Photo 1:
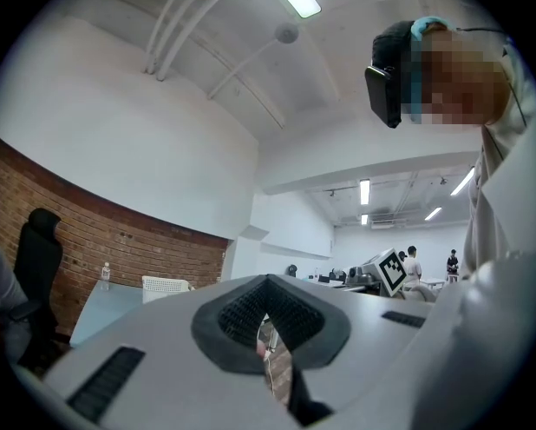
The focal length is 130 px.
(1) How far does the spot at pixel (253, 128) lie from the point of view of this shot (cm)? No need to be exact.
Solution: 194 centimeters
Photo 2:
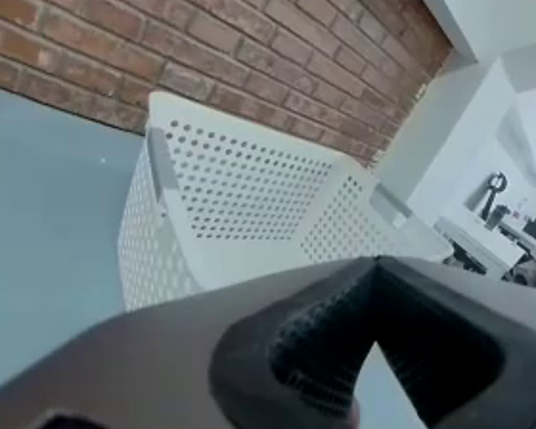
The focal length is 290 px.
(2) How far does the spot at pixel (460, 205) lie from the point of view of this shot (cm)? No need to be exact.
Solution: 197 centimeters
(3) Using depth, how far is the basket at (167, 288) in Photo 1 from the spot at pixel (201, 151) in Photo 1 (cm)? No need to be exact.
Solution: 143 centimeters
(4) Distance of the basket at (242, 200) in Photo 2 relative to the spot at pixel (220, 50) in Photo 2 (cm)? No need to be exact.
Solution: 35 centimeters
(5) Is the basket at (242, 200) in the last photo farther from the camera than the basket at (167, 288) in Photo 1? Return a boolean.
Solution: false
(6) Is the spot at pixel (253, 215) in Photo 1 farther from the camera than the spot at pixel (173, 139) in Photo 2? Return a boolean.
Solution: true
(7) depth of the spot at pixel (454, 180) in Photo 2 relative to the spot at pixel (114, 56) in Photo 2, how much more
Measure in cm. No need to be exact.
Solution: 60 centimeters
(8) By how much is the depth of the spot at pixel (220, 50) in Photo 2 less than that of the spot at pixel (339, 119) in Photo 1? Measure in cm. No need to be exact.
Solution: 75 centimeters
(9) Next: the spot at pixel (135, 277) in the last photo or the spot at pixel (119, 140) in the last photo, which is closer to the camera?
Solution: the spot at pixel (135, 277) in the last photo
